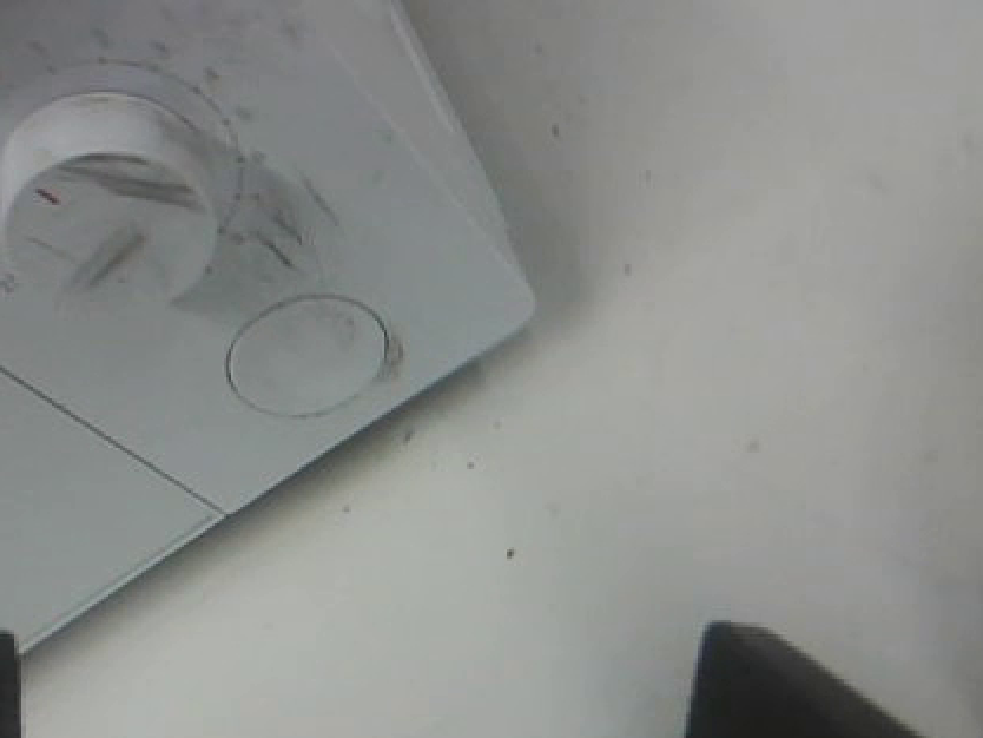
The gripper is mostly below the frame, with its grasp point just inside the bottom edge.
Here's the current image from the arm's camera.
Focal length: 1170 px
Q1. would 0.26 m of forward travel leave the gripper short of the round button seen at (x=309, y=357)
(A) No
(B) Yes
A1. (A)

